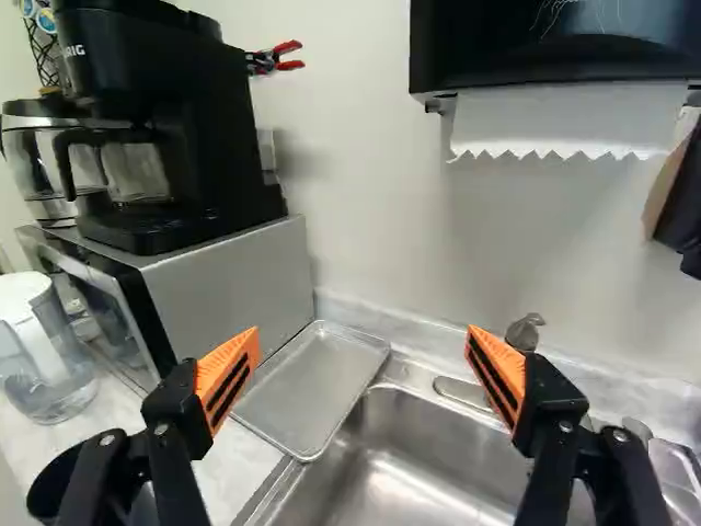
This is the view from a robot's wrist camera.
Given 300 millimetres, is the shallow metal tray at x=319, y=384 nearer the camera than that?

nope

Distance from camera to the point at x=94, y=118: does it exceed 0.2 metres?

yep

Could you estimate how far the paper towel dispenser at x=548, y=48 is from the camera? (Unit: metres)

0.22 metres

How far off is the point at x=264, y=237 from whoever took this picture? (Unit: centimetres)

52 centimetres

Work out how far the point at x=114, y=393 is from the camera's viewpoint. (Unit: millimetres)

547 millimetres

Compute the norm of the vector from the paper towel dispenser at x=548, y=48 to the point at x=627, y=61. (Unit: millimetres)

61 millimetres

